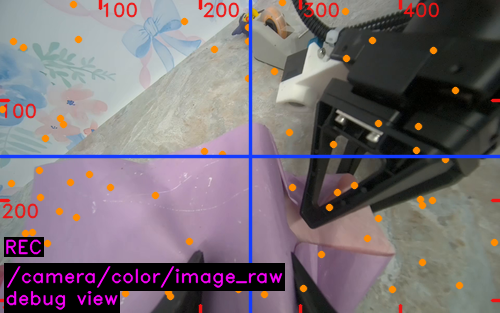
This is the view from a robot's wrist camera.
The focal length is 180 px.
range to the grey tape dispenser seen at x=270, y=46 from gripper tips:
11.1 inches
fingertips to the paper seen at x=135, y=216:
left: 2.6 inches, up: 0.4 inches and forward: 0.8 inches
